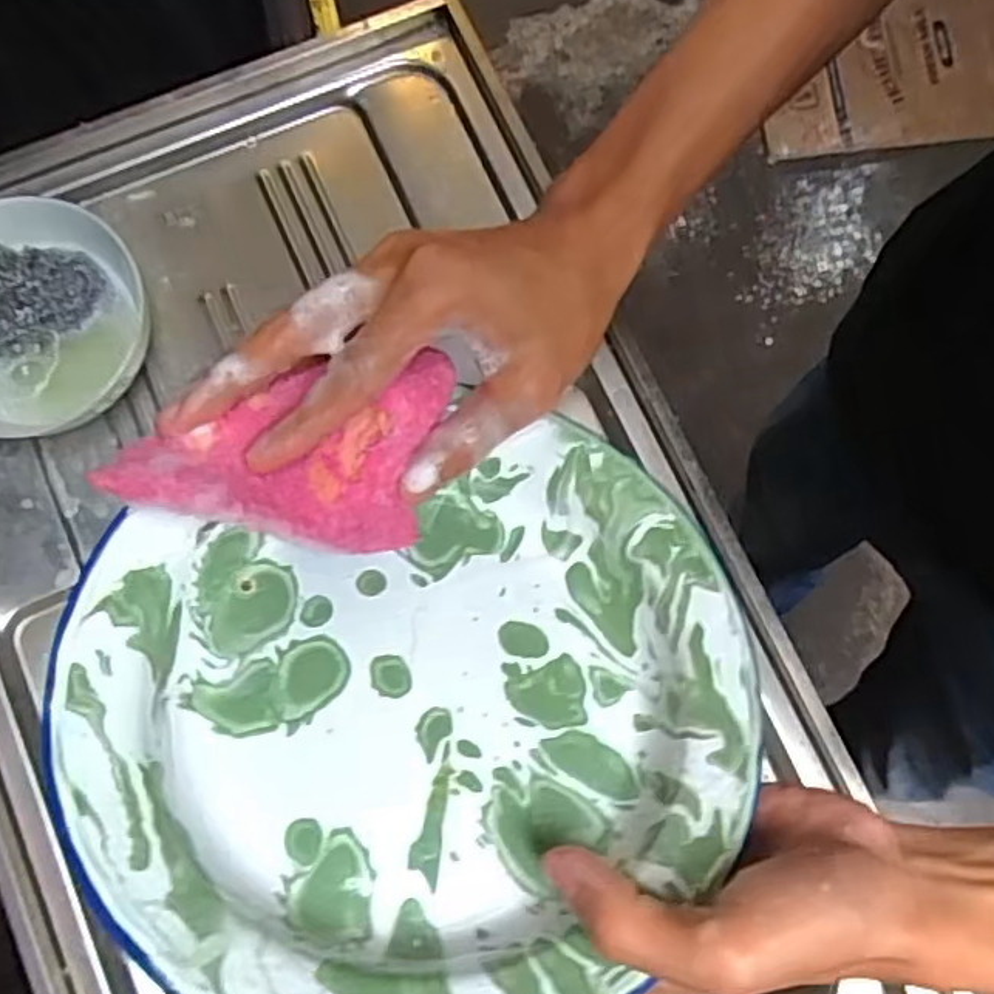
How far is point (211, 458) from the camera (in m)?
0.279
